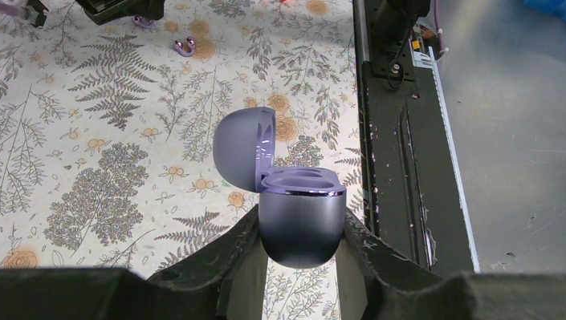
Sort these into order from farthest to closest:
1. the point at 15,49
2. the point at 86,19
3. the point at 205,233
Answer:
the point at 86,19 > the point at 15,49 > the point at 205,233

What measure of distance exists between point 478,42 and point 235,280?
69.2 cm

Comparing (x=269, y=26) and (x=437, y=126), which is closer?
(x=437, y=126)

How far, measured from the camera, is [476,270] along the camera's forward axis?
397 millimetres

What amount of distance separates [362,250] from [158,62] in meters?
0.461

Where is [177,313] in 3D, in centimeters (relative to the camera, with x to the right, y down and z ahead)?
(-1.5, 2.2, 4.9)

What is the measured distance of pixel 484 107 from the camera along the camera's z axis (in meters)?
0.532

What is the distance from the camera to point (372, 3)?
606 mm

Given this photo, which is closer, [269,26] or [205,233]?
[205,233]

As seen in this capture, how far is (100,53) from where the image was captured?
47.4 cm

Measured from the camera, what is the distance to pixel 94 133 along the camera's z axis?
41.6cm

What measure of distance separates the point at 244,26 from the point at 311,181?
19.24 inches

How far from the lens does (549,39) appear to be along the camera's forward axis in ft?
2.142

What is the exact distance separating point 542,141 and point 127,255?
0.604 meters

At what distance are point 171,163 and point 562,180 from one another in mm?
555

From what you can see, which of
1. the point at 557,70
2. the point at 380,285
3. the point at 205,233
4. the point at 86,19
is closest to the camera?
the point at 380,285

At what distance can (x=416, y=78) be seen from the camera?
0.537 m

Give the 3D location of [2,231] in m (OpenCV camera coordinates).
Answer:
(-0.272, 0.070, 0.351)

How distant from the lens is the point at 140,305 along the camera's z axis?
0.041 metres

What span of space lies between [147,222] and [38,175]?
127 mm

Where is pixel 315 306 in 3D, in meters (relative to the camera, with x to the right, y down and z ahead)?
(0.034, 0.154, 0.356)

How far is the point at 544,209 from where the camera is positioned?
0.454 metres

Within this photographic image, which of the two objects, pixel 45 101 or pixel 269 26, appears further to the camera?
pixel 269 26
